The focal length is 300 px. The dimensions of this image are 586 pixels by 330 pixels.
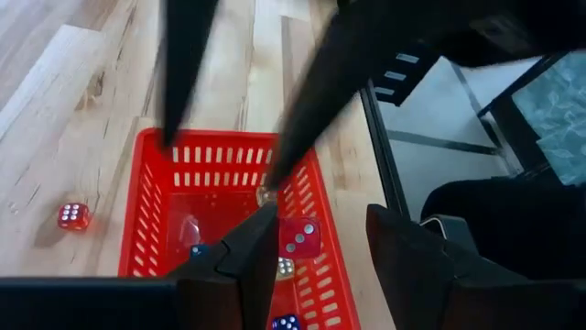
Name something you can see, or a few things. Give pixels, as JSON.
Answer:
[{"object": "red die", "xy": [299, 237]}]

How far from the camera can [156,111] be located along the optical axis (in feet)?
0.854

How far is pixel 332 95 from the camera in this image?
0.081 metres

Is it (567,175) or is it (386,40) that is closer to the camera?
(386,40)

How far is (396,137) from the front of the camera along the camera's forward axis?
168.3 cm

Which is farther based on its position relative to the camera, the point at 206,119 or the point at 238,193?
the point at 206,119

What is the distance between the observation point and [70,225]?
184mm

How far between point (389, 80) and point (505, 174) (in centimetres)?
163.4

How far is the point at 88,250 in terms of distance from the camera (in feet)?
0.613

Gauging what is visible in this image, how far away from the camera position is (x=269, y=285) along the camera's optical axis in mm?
88

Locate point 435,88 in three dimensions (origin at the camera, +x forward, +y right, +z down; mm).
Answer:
(2135, 1016, -570)

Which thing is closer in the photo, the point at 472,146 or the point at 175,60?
the point at 175,60

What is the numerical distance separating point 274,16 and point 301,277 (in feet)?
1.133

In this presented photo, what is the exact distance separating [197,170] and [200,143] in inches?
1.03

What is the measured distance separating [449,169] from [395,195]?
1591mm

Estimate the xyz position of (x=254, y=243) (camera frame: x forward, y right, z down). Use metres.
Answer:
(0.074, -0.010, 0.019)

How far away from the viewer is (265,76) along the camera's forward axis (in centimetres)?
32.7

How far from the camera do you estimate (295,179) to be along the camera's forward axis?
8.81 inches
